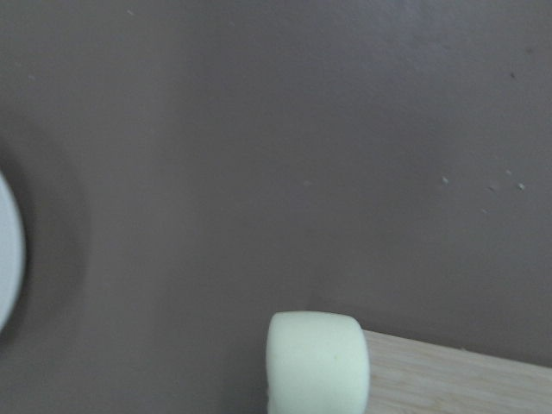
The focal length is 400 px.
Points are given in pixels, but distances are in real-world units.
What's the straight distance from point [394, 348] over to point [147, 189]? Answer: 20.7 cm.
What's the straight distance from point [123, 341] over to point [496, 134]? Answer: 30.8 cm.
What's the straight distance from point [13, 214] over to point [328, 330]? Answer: 23.2 cm.
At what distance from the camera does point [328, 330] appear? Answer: 19.5 cm.
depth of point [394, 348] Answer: 26.5 cm.
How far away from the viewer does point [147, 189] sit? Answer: 29.6 cm.
